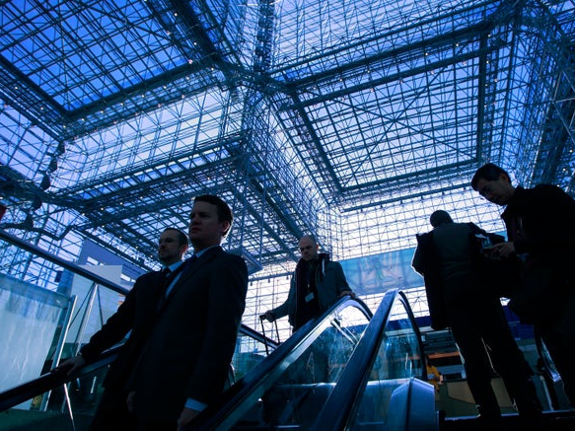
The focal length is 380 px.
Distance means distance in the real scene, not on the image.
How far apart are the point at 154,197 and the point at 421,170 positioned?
40.5ft

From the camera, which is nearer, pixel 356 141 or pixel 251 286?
pixel 356 141

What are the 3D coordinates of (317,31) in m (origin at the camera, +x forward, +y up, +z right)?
(14.54, 7.12, 1.16)

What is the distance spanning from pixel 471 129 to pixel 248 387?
55.3 feet

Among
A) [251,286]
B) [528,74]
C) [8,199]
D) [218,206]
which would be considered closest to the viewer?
[218,206]

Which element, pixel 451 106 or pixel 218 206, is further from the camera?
pixel 451 106

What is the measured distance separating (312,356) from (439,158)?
17240mm

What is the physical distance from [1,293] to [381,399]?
2.59m

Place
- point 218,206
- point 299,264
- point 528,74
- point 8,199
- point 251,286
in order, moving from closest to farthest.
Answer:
point 218,206 → point 299,264 → point 528,74 → point 8,199 → point 251,286

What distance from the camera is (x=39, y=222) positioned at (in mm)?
15660

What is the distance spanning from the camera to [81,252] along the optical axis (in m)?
12.6

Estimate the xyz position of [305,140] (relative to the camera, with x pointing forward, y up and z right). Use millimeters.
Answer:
(15780, 3132, 757)

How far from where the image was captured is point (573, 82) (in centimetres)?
894

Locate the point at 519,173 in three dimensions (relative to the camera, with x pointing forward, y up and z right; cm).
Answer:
(1526, 175, 961)

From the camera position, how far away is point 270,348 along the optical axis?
15.8 ft

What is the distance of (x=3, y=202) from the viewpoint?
15520mm

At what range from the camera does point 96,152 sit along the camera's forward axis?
52.2 feet

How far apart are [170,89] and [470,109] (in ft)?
37.9

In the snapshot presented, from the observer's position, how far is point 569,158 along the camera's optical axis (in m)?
13.4

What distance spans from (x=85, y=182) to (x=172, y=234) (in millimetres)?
13576

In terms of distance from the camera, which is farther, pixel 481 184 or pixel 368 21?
pixel 368 21

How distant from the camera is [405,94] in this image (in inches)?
563

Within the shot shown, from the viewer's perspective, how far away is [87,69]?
13.8 metres
